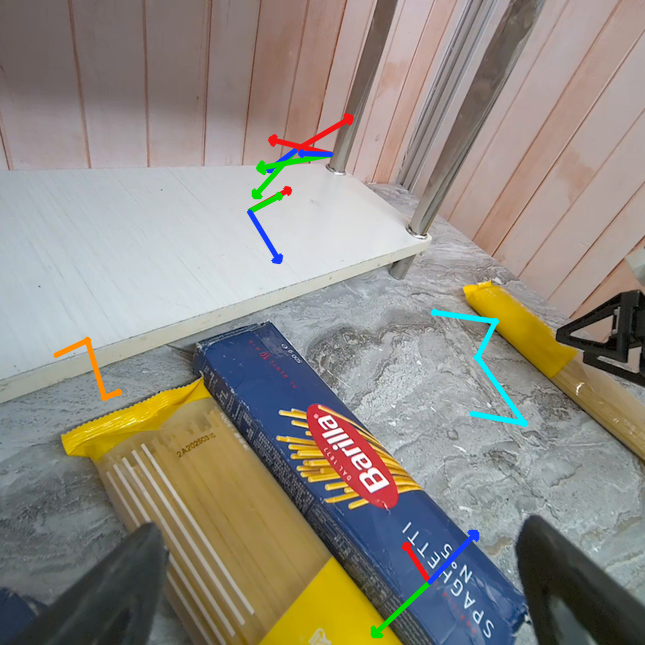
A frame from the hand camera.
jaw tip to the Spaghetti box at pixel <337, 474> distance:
14.7 cm.
